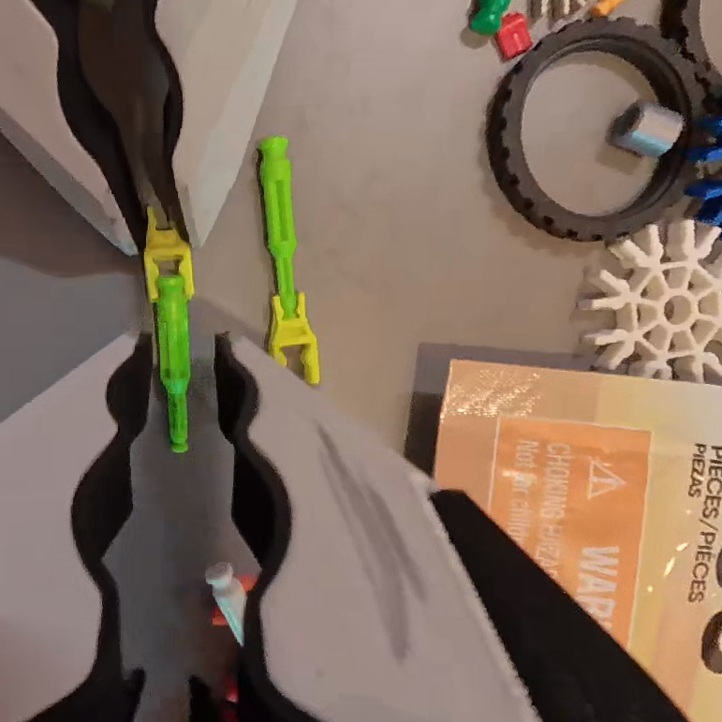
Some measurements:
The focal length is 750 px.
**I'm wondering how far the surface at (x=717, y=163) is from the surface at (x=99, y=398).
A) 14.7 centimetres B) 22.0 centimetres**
A

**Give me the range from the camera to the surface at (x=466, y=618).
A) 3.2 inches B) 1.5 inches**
A

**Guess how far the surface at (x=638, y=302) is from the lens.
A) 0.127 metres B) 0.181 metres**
B

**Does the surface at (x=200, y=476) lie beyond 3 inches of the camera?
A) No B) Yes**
B

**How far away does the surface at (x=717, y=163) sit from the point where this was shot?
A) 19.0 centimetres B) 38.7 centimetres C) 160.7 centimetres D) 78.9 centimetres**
A

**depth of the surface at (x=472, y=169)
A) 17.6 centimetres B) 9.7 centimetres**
A

